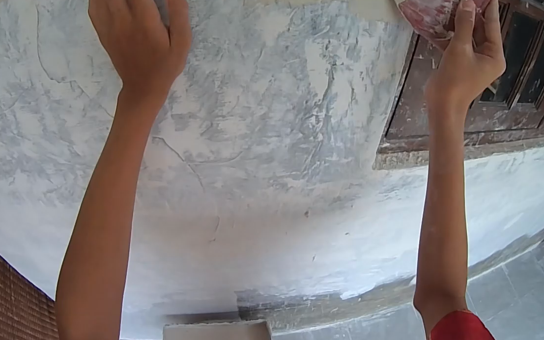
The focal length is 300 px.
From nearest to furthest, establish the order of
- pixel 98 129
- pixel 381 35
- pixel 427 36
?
pixel 427 36, pixel 381 35, pixel 98 129

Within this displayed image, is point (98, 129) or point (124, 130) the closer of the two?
point (124, 130)

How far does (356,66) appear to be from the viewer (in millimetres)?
332

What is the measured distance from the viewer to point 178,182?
0.430 metres

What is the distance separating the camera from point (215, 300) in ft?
2.820

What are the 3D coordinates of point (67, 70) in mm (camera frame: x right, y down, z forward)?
(-234, -104, 271)

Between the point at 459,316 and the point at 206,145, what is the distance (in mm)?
375

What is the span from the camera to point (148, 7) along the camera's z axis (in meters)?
0.209

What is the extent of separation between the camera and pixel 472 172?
553 mm

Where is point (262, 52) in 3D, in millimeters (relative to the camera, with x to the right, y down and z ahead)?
(-10, -124, 302)

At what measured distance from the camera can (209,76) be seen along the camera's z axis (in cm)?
31.2

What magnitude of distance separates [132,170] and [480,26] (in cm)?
37.8

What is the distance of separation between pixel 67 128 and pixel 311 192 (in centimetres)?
37.9

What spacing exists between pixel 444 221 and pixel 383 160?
21.6 centimetres

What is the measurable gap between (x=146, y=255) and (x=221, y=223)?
0.224 meters

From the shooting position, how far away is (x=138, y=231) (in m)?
0.529

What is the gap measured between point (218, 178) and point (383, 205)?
327 mm

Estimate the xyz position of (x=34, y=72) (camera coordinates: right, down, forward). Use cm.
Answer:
(-28.3, -10.4, 26.1)

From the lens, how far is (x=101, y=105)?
31.5cm

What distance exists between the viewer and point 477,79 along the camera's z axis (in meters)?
0.230

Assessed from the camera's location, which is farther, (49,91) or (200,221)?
(200,221)

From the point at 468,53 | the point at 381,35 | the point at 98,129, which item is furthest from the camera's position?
the point at 98,129
